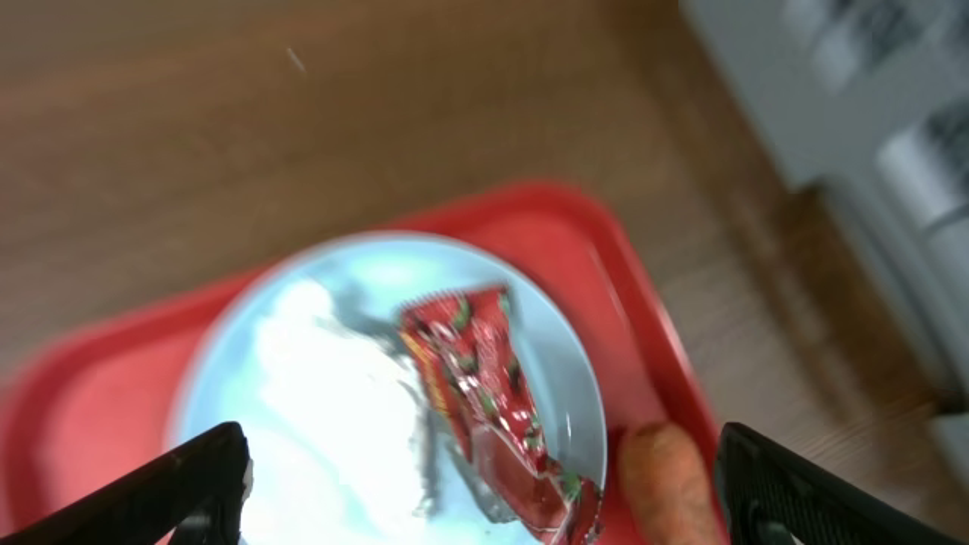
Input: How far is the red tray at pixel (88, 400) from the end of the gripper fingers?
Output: 21.5 centimetres
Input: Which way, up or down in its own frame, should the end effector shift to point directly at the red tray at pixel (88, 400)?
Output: down
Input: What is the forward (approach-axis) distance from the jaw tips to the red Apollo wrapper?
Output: 12.1 centimetres
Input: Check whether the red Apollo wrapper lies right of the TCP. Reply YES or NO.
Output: NO
